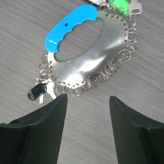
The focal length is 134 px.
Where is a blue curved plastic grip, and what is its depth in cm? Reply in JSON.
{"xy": [70, 27], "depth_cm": 24.3}
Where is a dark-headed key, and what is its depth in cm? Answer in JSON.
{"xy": [36, 92], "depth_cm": 26.3}
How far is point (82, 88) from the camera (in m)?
0.261
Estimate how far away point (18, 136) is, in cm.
5.1
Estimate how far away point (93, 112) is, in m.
0.266
